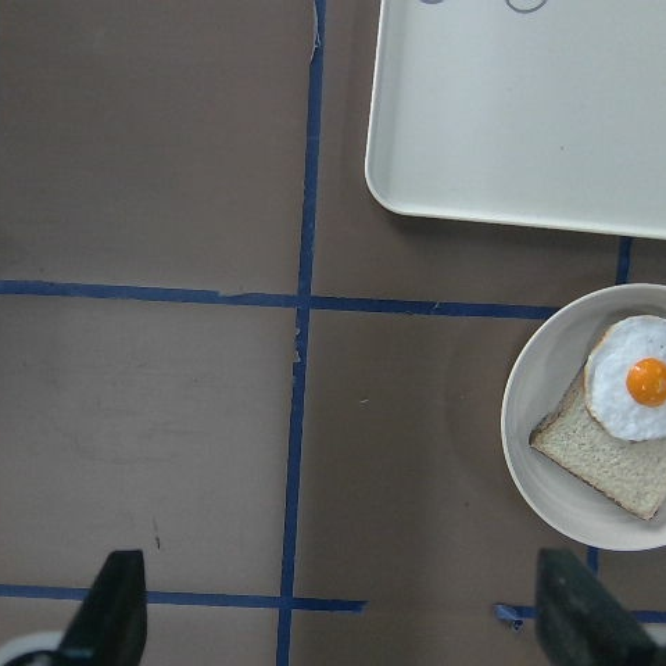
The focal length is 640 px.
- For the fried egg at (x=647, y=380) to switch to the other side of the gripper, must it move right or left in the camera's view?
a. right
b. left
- b. left
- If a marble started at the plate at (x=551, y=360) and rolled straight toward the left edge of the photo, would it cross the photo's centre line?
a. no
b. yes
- b. yes
